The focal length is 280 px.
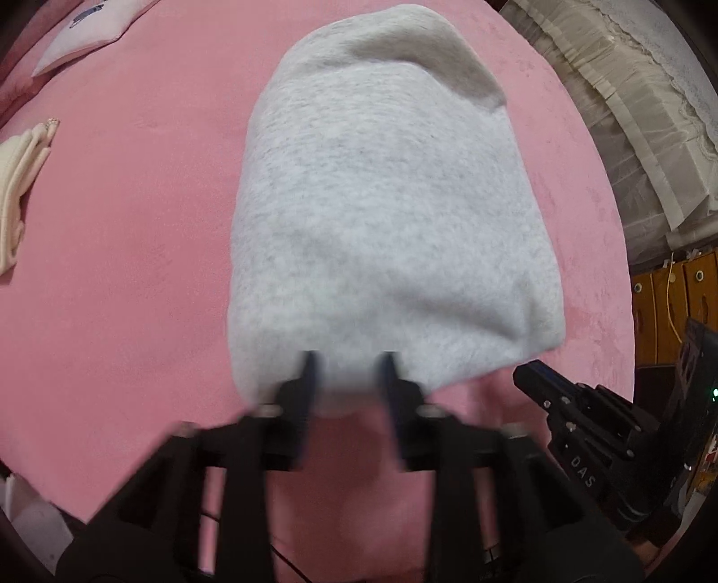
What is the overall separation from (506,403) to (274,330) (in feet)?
0.777

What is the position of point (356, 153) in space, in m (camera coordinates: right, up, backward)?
(0.000, 0.080, -0.142)

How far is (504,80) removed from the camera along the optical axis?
0.335m

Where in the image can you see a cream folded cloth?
(17, 189)

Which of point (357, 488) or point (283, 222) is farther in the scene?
point (357, 488)

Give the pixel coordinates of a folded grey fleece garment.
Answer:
(385, 233)

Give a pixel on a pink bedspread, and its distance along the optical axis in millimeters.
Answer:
(134, 233), 202 millimeters

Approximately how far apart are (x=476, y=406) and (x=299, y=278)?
0.675 feet

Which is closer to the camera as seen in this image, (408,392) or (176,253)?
(408,392)

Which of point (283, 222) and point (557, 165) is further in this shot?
point (557, 165)

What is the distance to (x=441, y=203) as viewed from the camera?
0.153 m

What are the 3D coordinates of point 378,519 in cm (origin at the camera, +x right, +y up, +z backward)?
(2.1, -21.0, -19.3)

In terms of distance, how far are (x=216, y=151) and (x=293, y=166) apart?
164mm

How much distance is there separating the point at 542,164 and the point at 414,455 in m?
0.416

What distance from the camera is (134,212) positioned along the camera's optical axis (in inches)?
8.06

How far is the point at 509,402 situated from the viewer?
0.231 metres

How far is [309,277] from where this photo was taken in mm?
125

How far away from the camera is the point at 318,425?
0.663ft

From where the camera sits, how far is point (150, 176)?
213mm

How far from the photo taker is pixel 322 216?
0.425ft

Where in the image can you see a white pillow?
[90,32]
